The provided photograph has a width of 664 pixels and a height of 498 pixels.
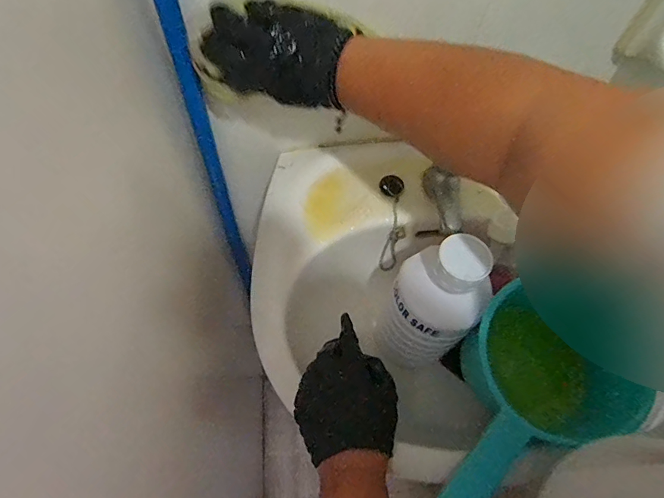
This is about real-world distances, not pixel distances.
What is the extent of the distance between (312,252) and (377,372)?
0.158 meters

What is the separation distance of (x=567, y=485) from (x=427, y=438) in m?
0.174

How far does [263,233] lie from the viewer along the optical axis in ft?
1.693

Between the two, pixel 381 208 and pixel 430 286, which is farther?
pixel 381 208

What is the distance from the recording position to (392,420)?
398mm

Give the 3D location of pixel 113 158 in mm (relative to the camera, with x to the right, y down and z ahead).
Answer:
(-240, -99, 477)

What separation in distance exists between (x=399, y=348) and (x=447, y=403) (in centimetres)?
8.6

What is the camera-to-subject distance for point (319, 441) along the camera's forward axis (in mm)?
396

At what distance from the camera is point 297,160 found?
560mm

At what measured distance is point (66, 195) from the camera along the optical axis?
1.462 ft

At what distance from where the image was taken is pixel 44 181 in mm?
432

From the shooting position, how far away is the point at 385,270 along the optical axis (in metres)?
0.597

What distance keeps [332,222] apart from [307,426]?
229 mm

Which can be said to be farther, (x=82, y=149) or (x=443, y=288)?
(x=82, y=149)

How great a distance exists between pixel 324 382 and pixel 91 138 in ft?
1.152

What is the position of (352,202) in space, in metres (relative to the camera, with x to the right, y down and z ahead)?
(0.025, -0.056, 0.535)

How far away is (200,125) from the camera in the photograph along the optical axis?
19.51 inches

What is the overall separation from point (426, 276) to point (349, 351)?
0.104 meters

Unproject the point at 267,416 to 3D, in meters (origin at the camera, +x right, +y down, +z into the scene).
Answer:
(-0.066, 0.171, 0.447)

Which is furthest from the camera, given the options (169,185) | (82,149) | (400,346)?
(400,346)

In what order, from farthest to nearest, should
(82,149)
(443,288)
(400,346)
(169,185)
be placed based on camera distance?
(400,346), (169,185), (82,149), (443,288)

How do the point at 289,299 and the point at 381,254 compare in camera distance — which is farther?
the point at 381,254

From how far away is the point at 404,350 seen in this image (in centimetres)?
57.1
